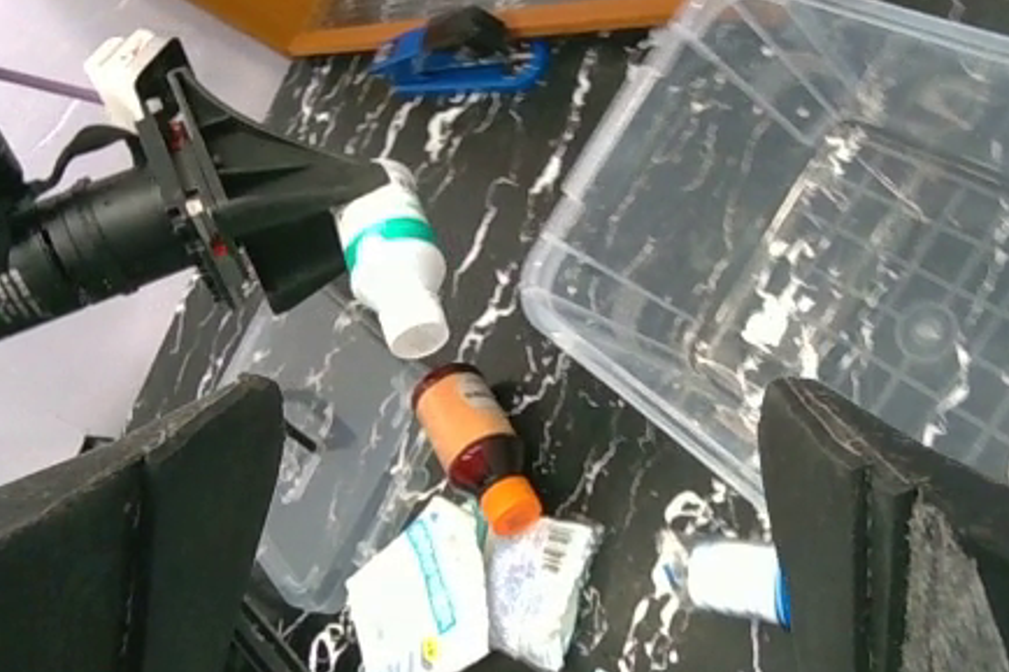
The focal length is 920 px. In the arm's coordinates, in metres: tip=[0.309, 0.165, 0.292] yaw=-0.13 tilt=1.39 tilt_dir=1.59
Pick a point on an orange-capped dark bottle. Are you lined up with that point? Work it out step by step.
Orange-capped dark bottle: pixel (477, 442)
Spot straight below the gripper: (999, 577)
Offset right in the picture ≈ -0.233 m
Offset up in the picture ≈ 0.088 m
Picture right, in the arm's axes = (cos(yaw), sin(yaw)) = (cos(-0.13), sin(-0.13)) = (0.992, -0.130)
Picture up, in the arm's axes = (-sin(yaw), cos(yaw)) = (0.130, 0.992)
Move = offset right * picture right + offset up * picture up = -0.233 * (0.992, -0.130) + 0.088 * (0.130, 0.992) = (-0.220, 0.118) m
Goal = tip + move = (0.309, 0.165) + (-0.220, 0.118) = (0.089, 0.283) m
Length of the move = sqrt((-0.220)^2 + 0.118^2) = 0.250 m
Lined up (within 0.02 m)? 0.250 >= 0.02, so no
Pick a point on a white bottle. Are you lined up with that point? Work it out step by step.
White bottle: pixel (394, 256)
Spot straight below the gripper: (999, 577)
Offset right in the picture ≈ -0.201 m
Offset up in the picture ≈ 0.150 m
Picture right, in the arm's axes = (cos(yaw), sin(yaw)) = (cos(-0.13), sin(-0.13)) = (0.992, -0.130)
Picture up, in the arm's axes = (-sin(yaw), cos(yaw)) = (0.130, 0.992)
Move = offset right * picture right + offset up * picture up = -0.201 * (0.992, -0.130) + 0.150 * (0.130, 0.992) = (-0.180, 0.175) m
Goal = tip + move = (0.309, 0.165) + (-0.180, 0.175) = (0.129, 0.340) m
Length of the move = sqrt((-0.180)^2 + 0.175^2) = 0.251 m
Lined up (within 0.02 m)? 0.251 >= 0.02, so no
